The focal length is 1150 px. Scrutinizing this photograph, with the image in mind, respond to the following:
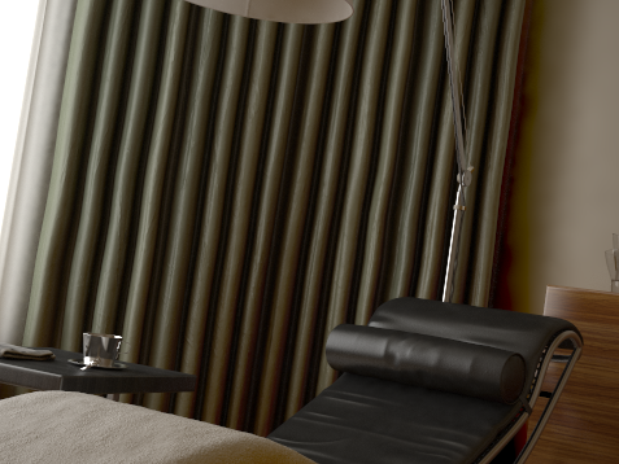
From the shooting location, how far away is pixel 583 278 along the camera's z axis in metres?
3.95

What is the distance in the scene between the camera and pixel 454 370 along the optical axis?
2837mm

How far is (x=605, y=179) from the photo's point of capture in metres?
3.94

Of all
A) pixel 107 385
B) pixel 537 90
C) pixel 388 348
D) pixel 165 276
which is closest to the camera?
pixel 107 385

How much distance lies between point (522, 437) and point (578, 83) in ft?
4.23

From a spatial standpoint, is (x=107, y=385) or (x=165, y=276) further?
(x=165, y=276)

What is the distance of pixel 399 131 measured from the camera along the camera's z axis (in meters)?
3.98

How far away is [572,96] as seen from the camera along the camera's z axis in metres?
4.07

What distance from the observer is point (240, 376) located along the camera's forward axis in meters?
3.90

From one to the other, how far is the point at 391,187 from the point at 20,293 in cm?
128

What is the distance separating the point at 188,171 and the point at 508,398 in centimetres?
152

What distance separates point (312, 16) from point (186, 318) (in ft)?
4.87

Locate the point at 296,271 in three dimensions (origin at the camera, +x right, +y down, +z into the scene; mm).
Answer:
(-42, 136, 3976)

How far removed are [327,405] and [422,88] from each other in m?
1.39

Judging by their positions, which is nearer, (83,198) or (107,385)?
(107,385)

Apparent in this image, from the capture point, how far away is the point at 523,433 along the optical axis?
403cm

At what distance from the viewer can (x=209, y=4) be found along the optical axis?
2745 mm

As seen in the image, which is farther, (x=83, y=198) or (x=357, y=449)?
(x=83, y=198)

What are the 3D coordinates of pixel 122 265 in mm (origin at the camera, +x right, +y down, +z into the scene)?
(-606, 108, 3847)

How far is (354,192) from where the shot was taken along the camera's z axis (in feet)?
13.0

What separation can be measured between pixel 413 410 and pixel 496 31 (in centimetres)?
165

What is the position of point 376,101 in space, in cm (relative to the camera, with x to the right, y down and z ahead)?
(24, -45, 398)

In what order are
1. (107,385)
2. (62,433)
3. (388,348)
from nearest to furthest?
(62,433), (107,385), (388,348)
